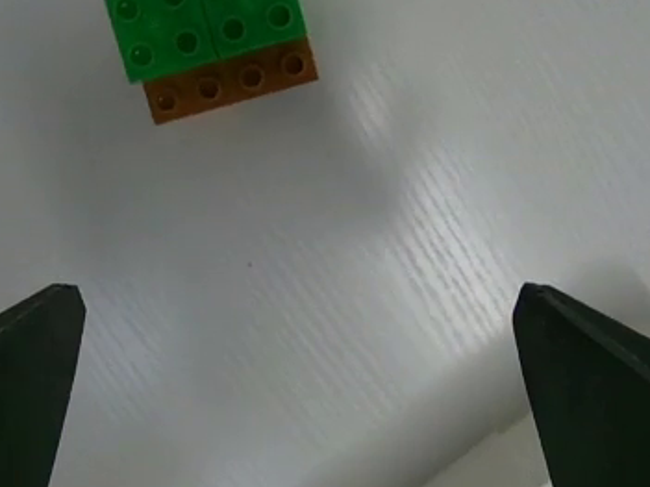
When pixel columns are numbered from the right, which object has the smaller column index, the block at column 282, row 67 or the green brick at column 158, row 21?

the block

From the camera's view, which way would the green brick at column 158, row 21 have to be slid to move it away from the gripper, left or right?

left

